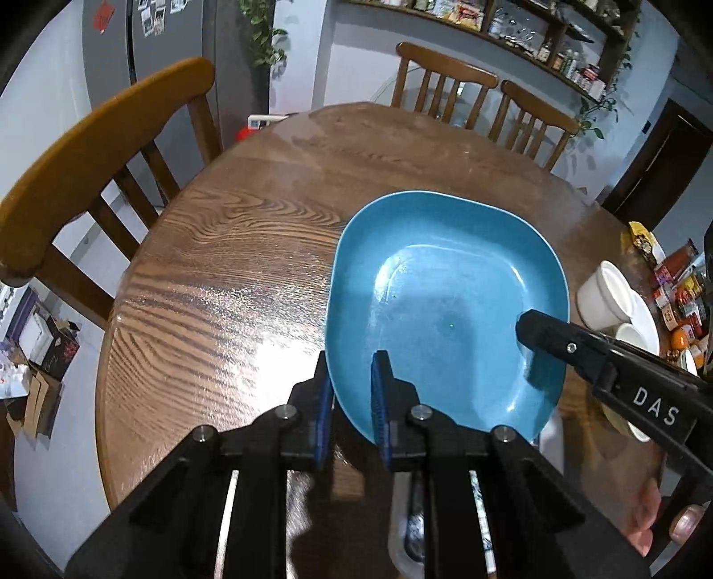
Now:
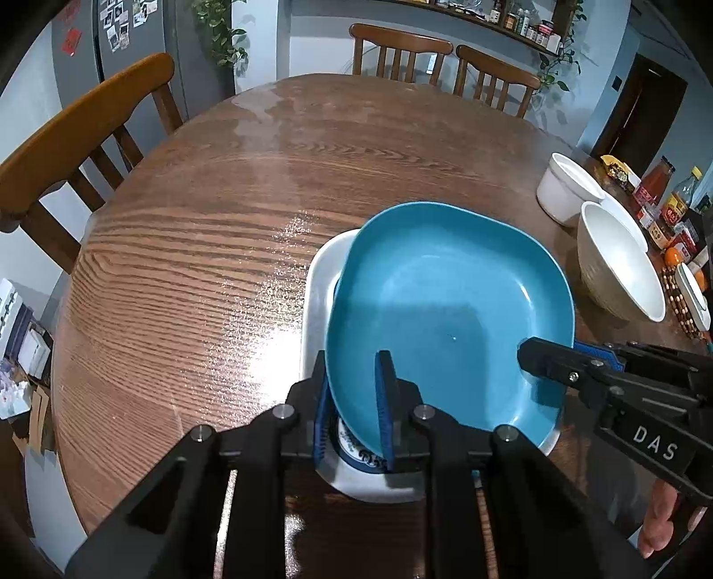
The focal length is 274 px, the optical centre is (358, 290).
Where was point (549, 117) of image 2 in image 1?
[579, 161]
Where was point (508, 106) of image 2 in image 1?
[542, 148]
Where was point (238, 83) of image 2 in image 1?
[273, 87]
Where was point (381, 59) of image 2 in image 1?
[424, 82]
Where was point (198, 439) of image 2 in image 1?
on the gripper
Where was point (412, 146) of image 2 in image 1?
hidden
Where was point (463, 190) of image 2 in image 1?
hidden
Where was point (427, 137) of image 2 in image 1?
hidden
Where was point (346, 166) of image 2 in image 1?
hidden
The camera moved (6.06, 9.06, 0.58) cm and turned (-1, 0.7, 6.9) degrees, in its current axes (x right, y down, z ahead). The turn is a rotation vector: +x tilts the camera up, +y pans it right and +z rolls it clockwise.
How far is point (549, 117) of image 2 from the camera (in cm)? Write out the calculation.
In image 1: (579, 161)
Lens distortion: too large to triangulate
Depth by eye ≈ 105.1 cm
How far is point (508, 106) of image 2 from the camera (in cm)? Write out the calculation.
In image 1: (542, 148)
Lens distortion: too large to triangulate
Depth by eye ≈ 102.1 cm
